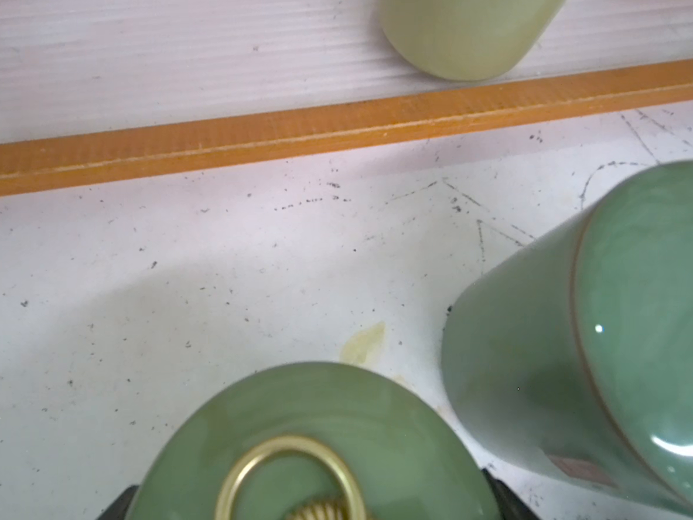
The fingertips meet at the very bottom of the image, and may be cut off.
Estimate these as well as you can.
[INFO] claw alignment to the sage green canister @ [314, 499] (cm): right by 0.0, up by 2.2
